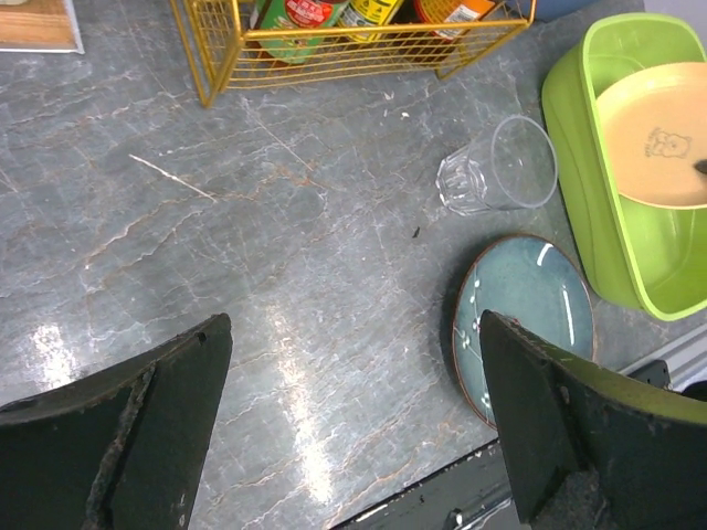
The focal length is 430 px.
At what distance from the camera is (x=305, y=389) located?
366 mm

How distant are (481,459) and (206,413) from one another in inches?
15.65

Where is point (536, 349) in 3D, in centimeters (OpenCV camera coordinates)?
(4.3, 2.0, 10.5)

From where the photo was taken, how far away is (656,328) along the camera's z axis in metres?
0.610

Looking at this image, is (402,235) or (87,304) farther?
(402,235)

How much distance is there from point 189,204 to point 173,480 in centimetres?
26.8

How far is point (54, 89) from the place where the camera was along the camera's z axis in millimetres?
300

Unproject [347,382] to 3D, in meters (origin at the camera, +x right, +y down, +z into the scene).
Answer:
(-0.012, 0.104, 0.385)

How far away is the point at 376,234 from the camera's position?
0.410 m

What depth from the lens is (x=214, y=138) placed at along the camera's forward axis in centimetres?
34.8

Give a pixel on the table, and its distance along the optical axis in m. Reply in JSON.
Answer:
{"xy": [299, 366], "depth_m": 0.366}

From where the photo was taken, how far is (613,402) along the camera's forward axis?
7.2cm

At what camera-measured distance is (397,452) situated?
15.84 inches

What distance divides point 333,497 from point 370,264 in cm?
20.6

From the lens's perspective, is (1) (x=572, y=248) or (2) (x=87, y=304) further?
(1) (x=572, y=248)

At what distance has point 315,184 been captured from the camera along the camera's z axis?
1.264ft

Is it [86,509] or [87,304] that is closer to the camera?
[86,509]

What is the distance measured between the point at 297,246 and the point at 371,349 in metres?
0.116
